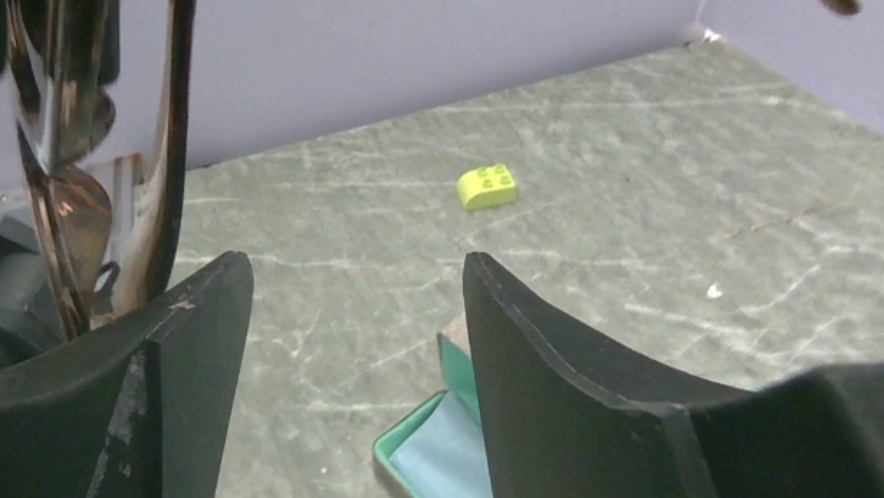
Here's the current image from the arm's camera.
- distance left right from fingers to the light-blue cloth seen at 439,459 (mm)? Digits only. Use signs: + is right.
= 44
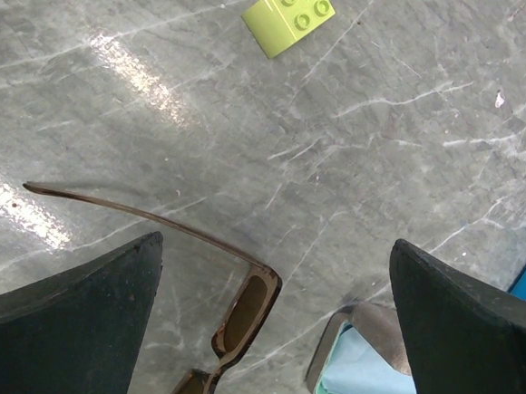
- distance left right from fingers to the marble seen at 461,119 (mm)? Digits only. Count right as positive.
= 144
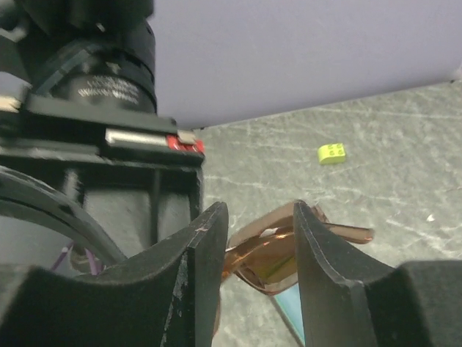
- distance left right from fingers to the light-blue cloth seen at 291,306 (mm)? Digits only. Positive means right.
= 34
